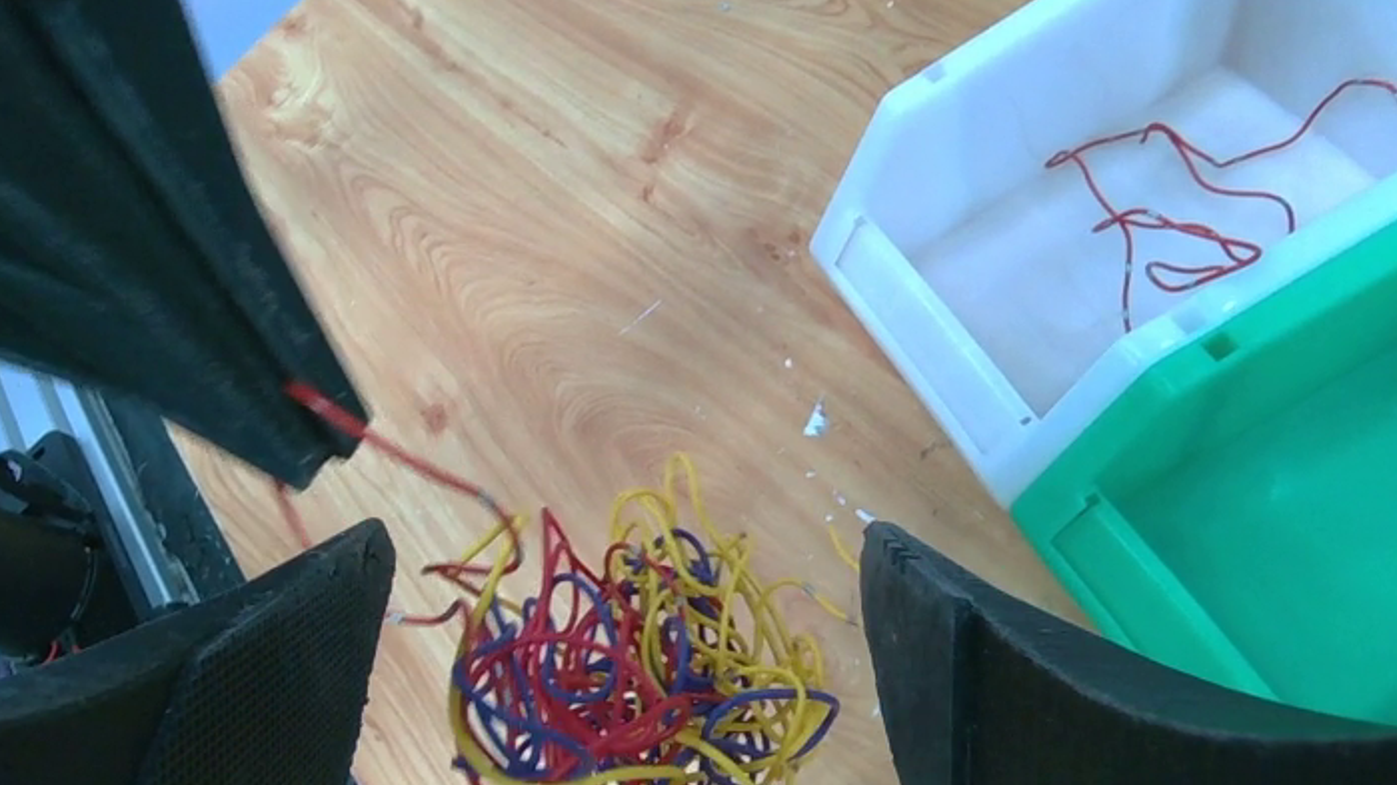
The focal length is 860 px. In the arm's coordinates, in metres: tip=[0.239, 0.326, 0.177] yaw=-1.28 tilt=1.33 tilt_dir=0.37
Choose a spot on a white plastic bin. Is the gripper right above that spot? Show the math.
White plastic bin: pixel (1208, 46)
Going straight down, the gripper lands at: (805, 689)
Gap right in the image ≈ 0.168 m
Gap up in the image ≈ 0.214 m
Image right, in the arm's axes = (cos(yaw), sin(yaw)) = (cos(-1.28), sin(-1.28)) = (0.287, -0.958)
Image up, in the arm's axes = (-sin(yaw), cos(yaw)) = (0.958, 0.287)
Move = gap right · image right + gap up · image up = 0.168 · (0.287, -0.958) + 0.214 · (0.958, 0.287) = (0.253, -0.100) m
Target = tip + move = (0.239, 0.326) + (0.253, -0.100) = (0.492, 0.226) m
Distance to move = √(0.253² + (-0.100)²) = 0.272 m
Lined up (within 0.02 m)? 0.272 ≥ 0.02, so no
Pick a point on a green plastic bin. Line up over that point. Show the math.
Green plastic bin: pixel (1266, 518)
Going straight down, the gripper lands at: (805, 689)
Gap right in the image ≈ 0.146 m
Gap up in the image ≈ 0.042 m
Image right, in the arm's axes = (cos(yaw), sin(yaw)) = (cos(-1.28), sin(-1.28)) = (0.287, -0.958)
Image up, in the arm's axes = (-sin(yaw), cos(yaw)) = (0.958, 0.287)
Move = gap right · image right + gap up · image up = 0.146 · (0.287, -0.958) + 0.042 · (0.958, 0.287) = (0.082, -0.128) m
Target = tip + move = (0.239, 0.326) + (0.082, -0.128) = (0.321, 0.198) m
Distance to move = √(0.082² + (-0.128)²) = 0.152 m
Lined up already (within 0.02 m)? 0.152 ≥ 0.02, so no
